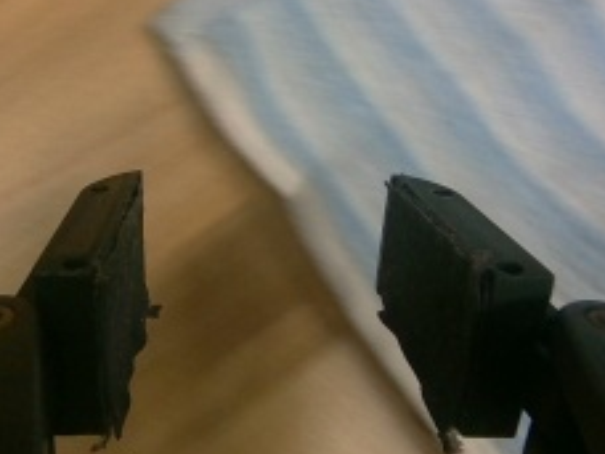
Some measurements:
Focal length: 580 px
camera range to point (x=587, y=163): 151 millimeters
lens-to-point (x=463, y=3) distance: 150 millimeters
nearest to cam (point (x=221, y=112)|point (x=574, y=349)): point (x=574, y=349)
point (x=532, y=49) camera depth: 151 millimeters
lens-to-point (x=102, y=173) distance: 132 millimeters
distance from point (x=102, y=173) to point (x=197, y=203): 24 millimeters
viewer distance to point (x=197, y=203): 135 millimeters
